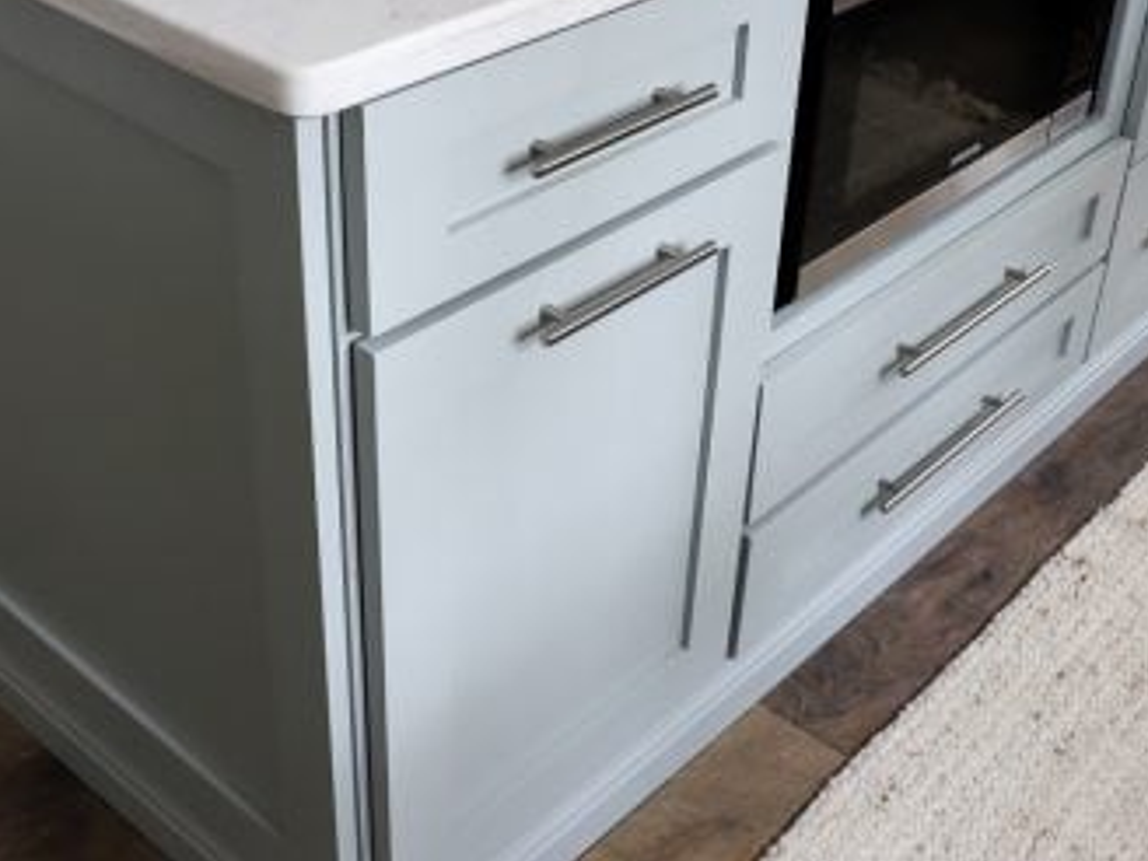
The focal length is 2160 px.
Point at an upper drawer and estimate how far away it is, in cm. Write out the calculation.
Pixel: (565, 134)
Endpoints: (351, 246), (803, 5)
Apparent span = √((803 - 351)² + (246 - 5)²) = 512 px
Real span ≈ 45.4 cm
Distance = focal length × real span / apparent span = 2160 × 45.4 / 512 = 191.5 cm
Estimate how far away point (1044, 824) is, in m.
2.54
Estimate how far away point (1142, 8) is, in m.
2.95
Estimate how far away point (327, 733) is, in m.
2.05
